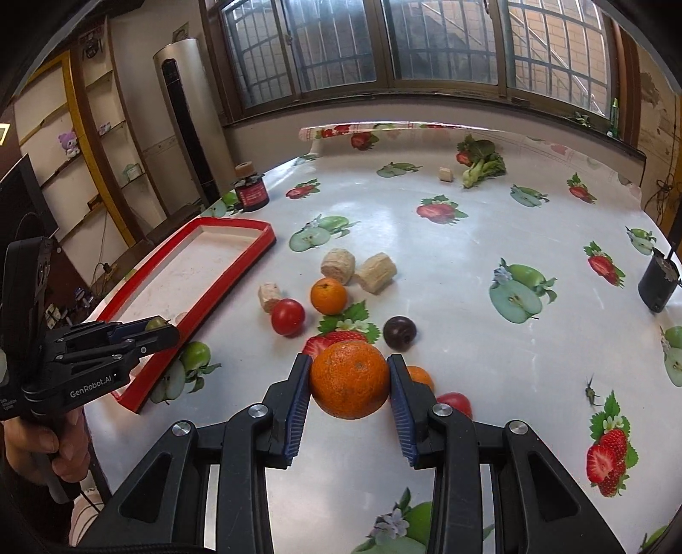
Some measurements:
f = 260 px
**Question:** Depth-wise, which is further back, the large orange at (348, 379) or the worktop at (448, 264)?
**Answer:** The worktop.

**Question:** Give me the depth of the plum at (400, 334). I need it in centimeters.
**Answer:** Depth: 20.0 centimeters.

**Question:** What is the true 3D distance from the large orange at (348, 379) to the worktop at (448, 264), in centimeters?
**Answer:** It comes to 21.3 centimeters.

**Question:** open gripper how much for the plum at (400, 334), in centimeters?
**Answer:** Roughly 2.7 centimeters.

